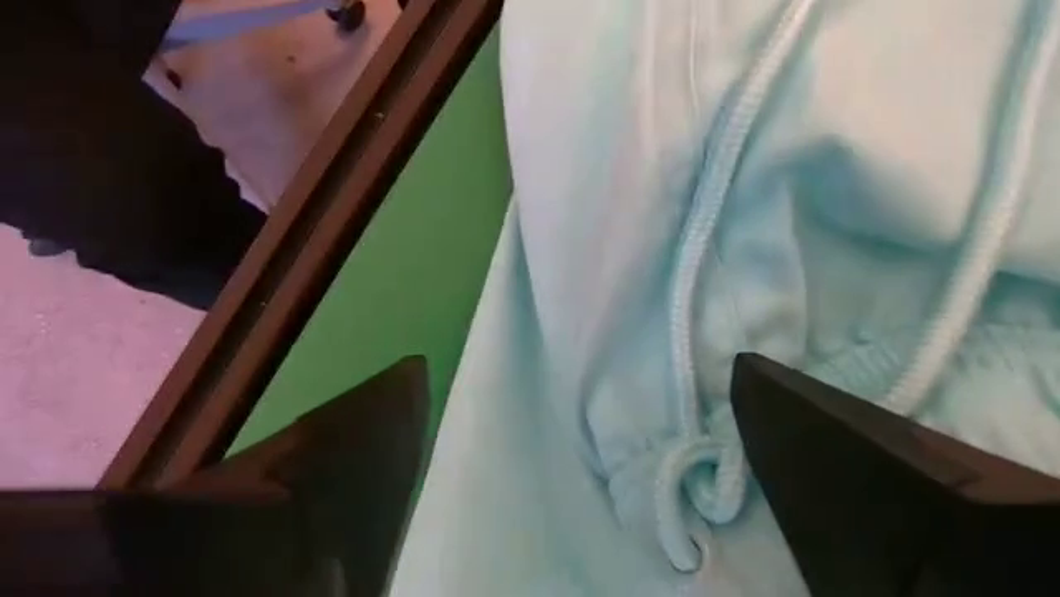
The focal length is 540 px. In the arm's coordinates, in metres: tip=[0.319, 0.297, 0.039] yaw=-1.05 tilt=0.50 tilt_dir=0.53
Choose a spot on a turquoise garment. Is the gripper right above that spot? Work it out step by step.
Turquoise garment: at (785, 155)
Going straight down, the gripper lands at: (575, 389)
Error right in the image ≈ 0.046 m
Error up in the image ≈ 0.052 m
Image right, in the arm's axes = (cos(yaw), sin(yaw)) = (cos(-1.05), sin(-1.05)) = (0.498, -0.867)
Image up, in the arm's axes = (-sin(yaw), cos(yaw)) = (0.867, 0.498)
Move = error right * image right + error up * image up = 0.046 * (0.498, -0.867) + 0.052 * (0.867, 0.498) = (0.068, -0.014) m
New position = tip + move = (0.319, 0.297) + (0.068, -0.014) = (0.387, 0.283) m
Distance to move = sqrt(0.068^2 + (-0.014)^2) = 0.069 m
Lined up (within 0.02 m)? 0.069 >= 0.02, so no
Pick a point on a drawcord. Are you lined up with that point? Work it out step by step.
Drawcord: at (708, 446)
Going straight down, the gripper lands at: (575, 389)
Error right in the image ≈ 0.028 m
Error up in the image ≈ -0.011 m
Image right, in the arm's axes = (cos(yaw), sin(yaw)) = (cos(-1.05), sin(-1.05)) = (0.498, -0.867)
Image up, in the arm's axes = (-sin(yaw), cos(yaw)) = (0.867, 0.498)
Move = error right * image right + error up * image up = 0.028 * (0.498, -0.867) + (-0.011) * (0.867, 0.498) = (0.004, -0.030) m
New position = tip + move = (0.319, 0.297) + (0.004, -0.030) = (0.323, 0.267) m
Distance to move = sqrt(0.004^2 + (-0.030)^2) = 0.030 m
Lined up (within 0.02 m)? 0.030 >= 0.02, so no
